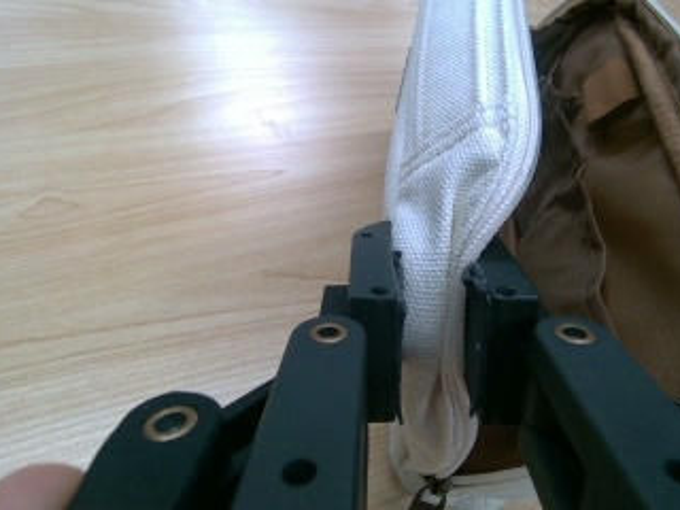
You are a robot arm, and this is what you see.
Question: Is the spot at 103,202 nearer the camera than the spot at 188,372, or is it the reverse?
(A) the spot at 103,202
(B) the spot at 188,372
Answer: (B) the spot at 188,372

Question: What is the direct line distance between the spot at 26,228 and the spot at 143,105?
(A) 2.2 in
(B) 3.6 in
Answer: (B) 3.6 in

Question: So how far away from us is the spot at 143,71 in this picture?
(A) 2.2 in
(B) 6.2 in
(C) 3.7 in
(D) 10.6 in
Answer: (D) 10.6 in

Question: From the camera, how far is the spot at 270,258?
(A) 16.1 in
(B) 8.1 in
(C) 32.4 in
(D) 4.0 in
Answer: (B) 8.1 in

Question: Quick one: the spot at 481,194 nearer the lens than the spot at 143,105?
(A) Yes
(B) No
Answer: (A) Yes

Question: Please report the distance between the lens and the spot at 26,228.
(A) 7.8 in
(B) 14.7 in
(C) 4.1 in
(D) 27.6 in
Answer: (A) 7.8 in

Question: What's the distance between the spot at 481,194 and the spot at 143,71?
(A) 9.6 in
(B) 6.0 in
Answer: (A) 9.6 in

